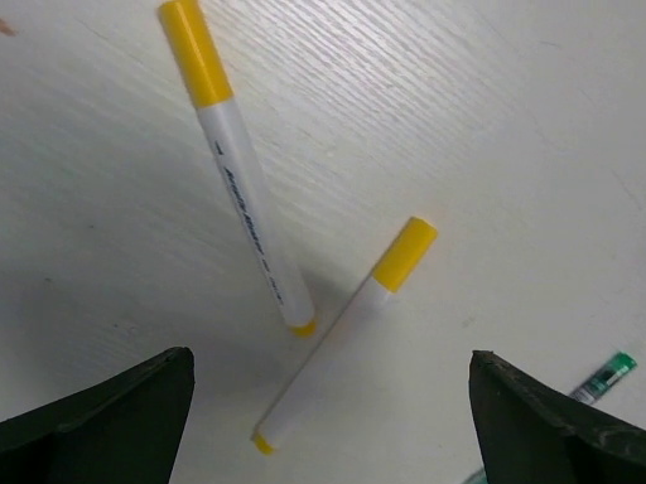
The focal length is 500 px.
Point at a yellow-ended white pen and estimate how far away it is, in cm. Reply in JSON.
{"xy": [197, 44], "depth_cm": 15.1}
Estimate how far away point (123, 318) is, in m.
0.187
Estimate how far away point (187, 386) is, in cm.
14.6
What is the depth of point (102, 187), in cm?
16.6
